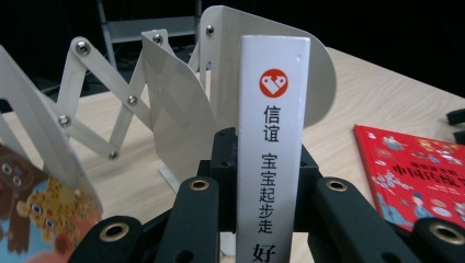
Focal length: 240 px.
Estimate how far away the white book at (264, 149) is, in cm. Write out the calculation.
Physical span ≈ 1.8 cm
Endpoints: (238, 148), (301, 151)
Span in pixels = √((301 - 238)² + (151 - 148)²) = 63 px
Distance = focal length · physical span / span in pixels = 240 · 1.8 / 63 = 6.9 cm
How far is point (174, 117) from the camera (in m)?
0.196
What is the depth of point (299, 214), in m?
0.080
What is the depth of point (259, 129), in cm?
6.6
